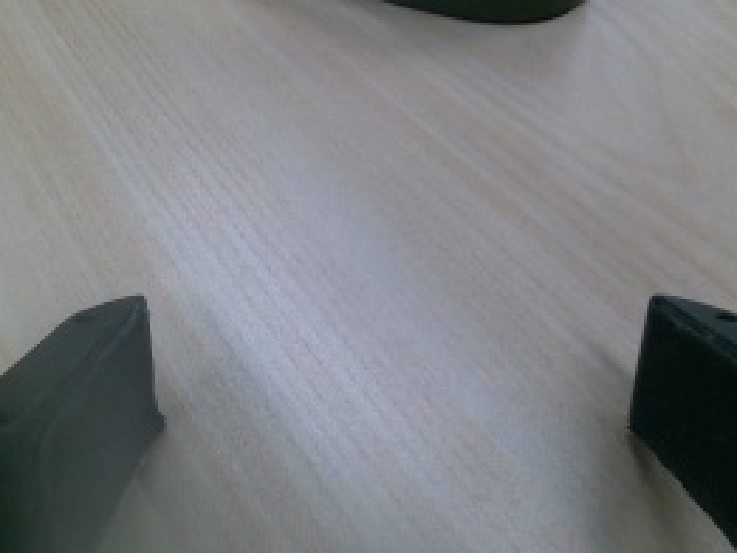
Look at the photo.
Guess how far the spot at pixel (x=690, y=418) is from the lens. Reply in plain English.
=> It's about 0.080 metres away.
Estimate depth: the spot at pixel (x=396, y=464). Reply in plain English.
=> Somewhere near 0.099 metres.
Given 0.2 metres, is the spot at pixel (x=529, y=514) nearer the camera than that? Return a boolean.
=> True
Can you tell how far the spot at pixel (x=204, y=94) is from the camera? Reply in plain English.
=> Around 0.139 metres.
